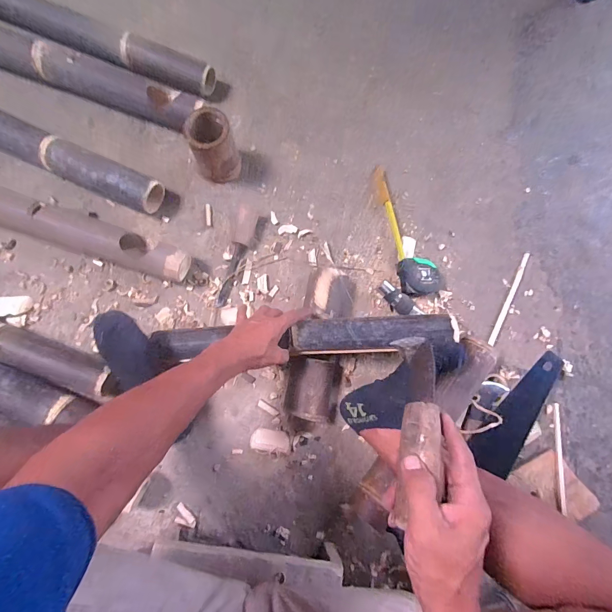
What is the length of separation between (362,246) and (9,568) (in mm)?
665

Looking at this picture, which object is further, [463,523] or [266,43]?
[266,43]

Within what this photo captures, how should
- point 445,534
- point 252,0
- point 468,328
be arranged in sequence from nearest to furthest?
point 445,534 → point 468,328 → point 252,0

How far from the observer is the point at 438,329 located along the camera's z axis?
57.0cm

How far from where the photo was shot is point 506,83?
86.1 cm

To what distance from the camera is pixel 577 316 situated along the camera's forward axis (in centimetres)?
73.6

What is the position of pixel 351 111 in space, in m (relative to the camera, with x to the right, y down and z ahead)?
(0.107, -0.463, 0.793)

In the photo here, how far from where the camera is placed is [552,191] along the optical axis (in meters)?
0.796

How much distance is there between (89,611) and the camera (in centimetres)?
29.3

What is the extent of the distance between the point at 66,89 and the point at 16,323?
1.620 feet

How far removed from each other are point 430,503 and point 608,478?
0.651 metres

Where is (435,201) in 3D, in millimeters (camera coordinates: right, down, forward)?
(298, -241, 765)

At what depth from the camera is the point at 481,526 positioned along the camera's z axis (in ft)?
0.892

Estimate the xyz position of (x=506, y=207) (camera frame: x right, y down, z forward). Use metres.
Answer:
(0.470, -0.230, 0.781)

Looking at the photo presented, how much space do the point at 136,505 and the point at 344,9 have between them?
1.211 meters

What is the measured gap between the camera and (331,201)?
73.9 cm

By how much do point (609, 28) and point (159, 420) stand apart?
140.0 centimetres

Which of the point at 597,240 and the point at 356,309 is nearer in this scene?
the point at 356,309

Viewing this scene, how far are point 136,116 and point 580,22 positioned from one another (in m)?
1.176

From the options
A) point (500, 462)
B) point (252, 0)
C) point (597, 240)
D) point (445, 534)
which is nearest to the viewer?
point (445, 534)

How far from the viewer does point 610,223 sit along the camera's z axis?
0.787 metres

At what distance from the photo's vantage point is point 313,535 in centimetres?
58.1
